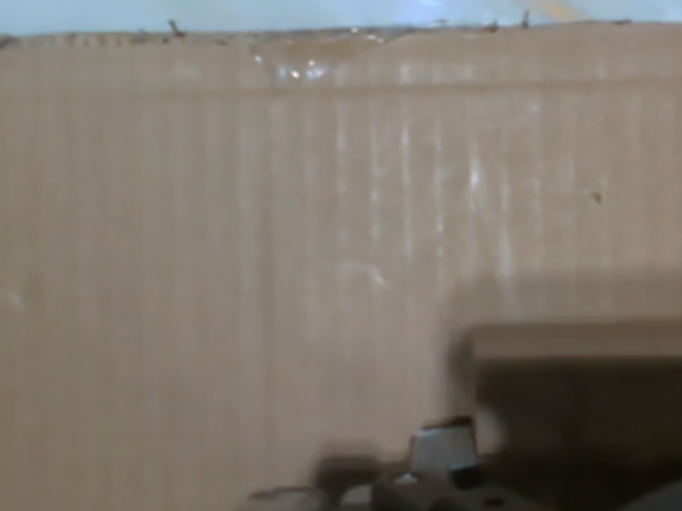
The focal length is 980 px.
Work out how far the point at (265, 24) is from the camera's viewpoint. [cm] About 24.4 centimeters.
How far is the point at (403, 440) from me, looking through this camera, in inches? About 9.4 inches.
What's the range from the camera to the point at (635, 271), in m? About 0.231 meters.
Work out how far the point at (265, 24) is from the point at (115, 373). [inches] About 3.7 inches.
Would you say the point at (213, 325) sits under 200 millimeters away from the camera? No.
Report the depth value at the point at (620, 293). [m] About 0.232 meters.
